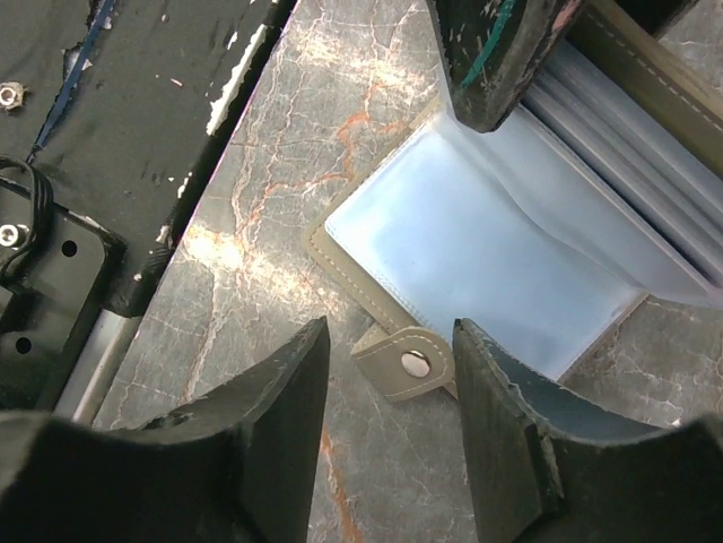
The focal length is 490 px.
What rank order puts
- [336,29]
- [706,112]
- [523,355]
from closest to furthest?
[706,112] → [523,355] → [336,29]

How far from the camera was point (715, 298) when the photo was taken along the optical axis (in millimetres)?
112

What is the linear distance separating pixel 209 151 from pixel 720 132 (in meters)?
0.164

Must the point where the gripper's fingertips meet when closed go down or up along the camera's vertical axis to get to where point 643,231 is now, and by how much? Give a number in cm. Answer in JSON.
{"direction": "up", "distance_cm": 2.7}

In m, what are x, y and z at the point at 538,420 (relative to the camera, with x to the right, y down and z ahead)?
(0.026, 0.022, 0.071)

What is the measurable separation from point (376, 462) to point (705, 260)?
12.6cm

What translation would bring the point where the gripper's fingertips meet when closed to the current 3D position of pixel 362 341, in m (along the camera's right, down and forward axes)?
(-0.008, 0.008, 0.028)

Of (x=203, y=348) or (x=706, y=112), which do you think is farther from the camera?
(x=203, y=348)

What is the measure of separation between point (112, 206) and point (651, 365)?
209 millimetres

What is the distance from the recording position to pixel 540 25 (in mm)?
78

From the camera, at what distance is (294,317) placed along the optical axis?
184 mm

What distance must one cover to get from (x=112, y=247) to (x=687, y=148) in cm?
19.0

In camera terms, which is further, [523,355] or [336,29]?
[336,29]

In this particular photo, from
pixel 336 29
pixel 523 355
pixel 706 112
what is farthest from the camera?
pixel 336 29

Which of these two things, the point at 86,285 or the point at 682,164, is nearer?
the point at 682,164

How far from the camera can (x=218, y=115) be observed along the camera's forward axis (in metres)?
0.190

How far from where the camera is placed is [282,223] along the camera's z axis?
186mm

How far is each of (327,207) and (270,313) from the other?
45mm

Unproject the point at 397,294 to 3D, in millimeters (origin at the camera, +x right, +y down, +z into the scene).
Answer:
(13, 8, 169)

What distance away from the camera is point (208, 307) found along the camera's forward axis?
189 millimetres

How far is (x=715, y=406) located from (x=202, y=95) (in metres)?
0.219

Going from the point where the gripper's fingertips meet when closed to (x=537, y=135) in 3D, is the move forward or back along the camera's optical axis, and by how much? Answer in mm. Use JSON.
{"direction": "back", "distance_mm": 32}

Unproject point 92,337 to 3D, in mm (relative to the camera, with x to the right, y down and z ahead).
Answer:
(-104, 26, 196)

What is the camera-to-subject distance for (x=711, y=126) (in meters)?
0.096

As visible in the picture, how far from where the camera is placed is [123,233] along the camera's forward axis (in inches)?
7.65

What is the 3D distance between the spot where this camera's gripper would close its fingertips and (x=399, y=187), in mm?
51

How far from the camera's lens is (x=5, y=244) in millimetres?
194
